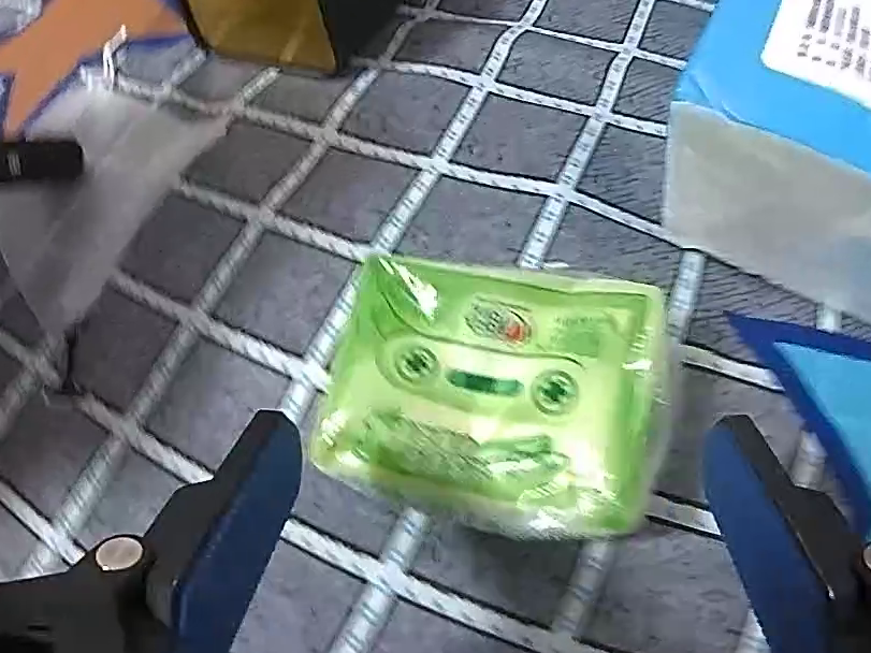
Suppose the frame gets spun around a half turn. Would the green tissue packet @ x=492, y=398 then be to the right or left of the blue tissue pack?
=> right
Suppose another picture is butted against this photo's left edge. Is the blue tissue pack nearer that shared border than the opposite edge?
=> no
